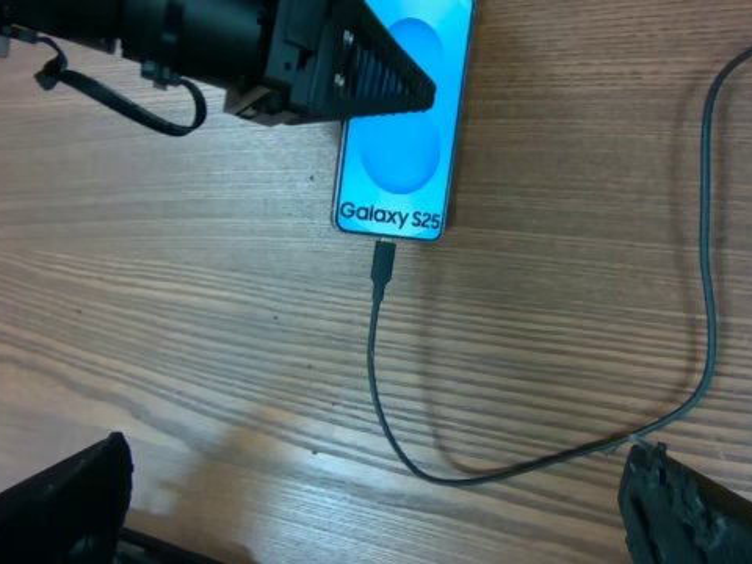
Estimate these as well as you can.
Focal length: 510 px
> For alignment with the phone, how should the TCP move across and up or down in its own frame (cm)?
right by 1.2cm and up by 1.6cm
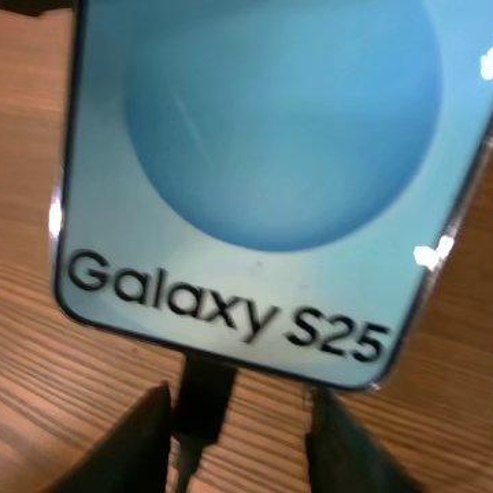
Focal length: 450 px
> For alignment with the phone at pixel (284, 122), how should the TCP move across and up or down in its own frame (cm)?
right by 0.7cm and up by 5.9cm
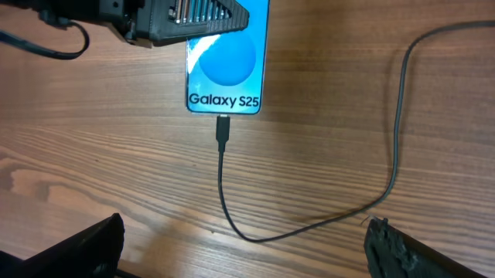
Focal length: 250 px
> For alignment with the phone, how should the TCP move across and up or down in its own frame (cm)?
left by 1.7cm and up by 4.7cm
